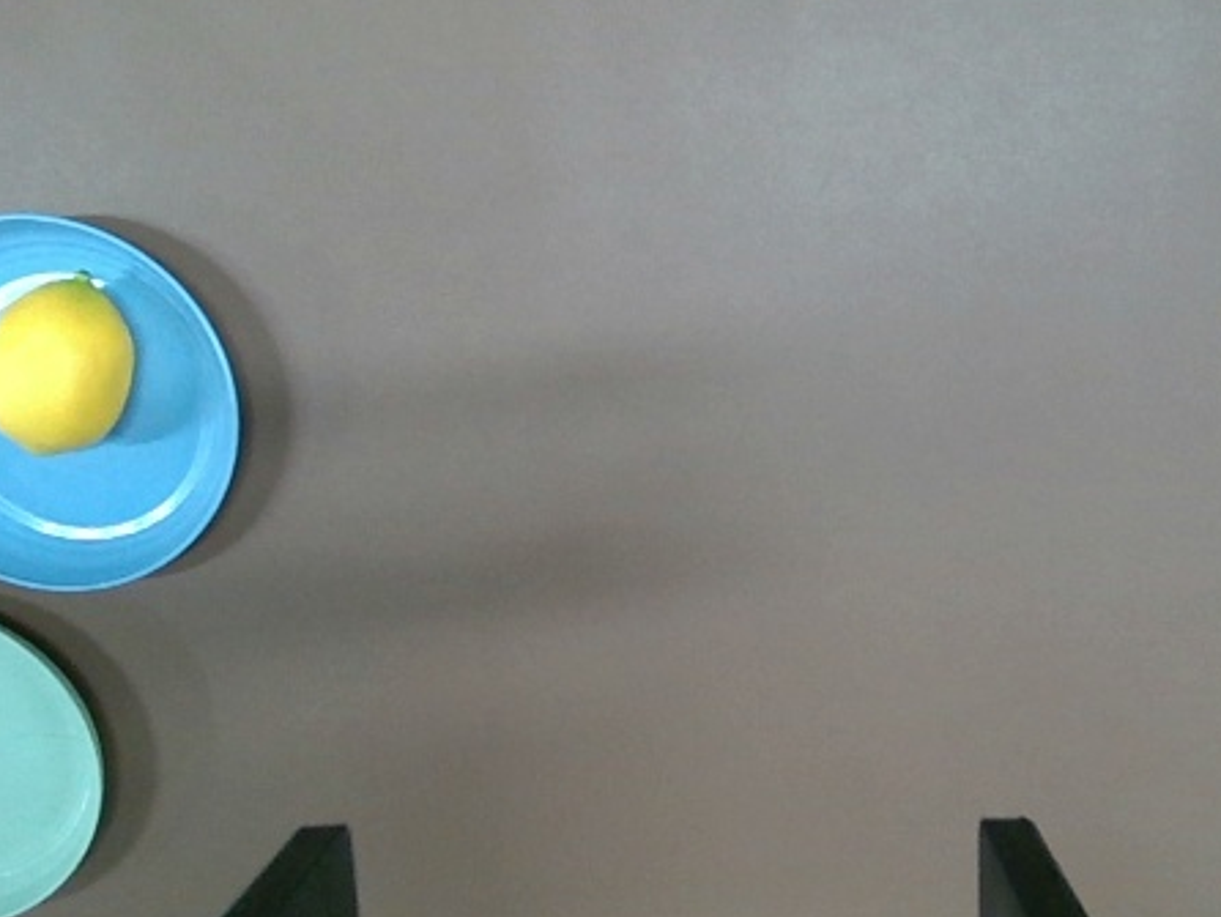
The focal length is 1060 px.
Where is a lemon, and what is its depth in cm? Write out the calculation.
Pixel: (58, 365)
Edge pixels: (21, 296), (93, 441)
Size in pixels = √((93 - 21)² + (441 - 296)²) = 162 px
True size ≈ 7.6 cm
Distance = focal length · true size / size in pixels = 1060 · 7.6 / 162 = 49.7 cm
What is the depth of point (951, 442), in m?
0.576
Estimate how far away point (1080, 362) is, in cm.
56.8
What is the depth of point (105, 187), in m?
0.548
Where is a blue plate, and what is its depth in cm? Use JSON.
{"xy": [146, 505], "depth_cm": 57.2}
